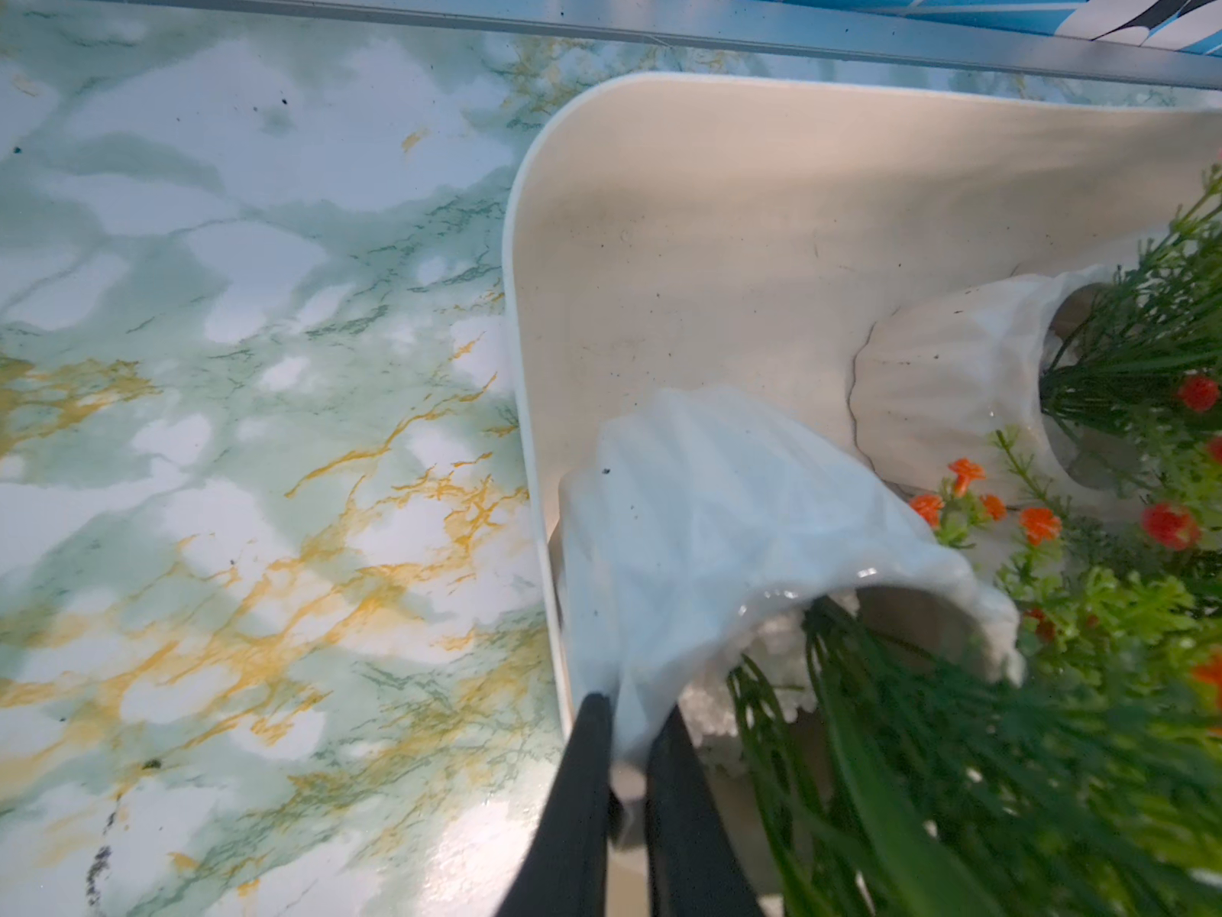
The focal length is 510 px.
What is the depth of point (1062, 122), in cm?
20.3
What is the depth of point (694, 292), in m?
0.221
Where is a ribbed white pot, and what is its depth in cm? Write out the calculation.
Location: (948, 364)
Edges: (977, 287), (994, 492)
Size in pixels = sqrt((994 - 977)^2 + (492 - 287)^2) = 206 px
True size: about 7.9 cm
Distance = focal length * true size / size in pixels = 510 * 7.9 / 206 = 19.6 cm
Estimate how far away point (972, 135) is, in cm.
19.9
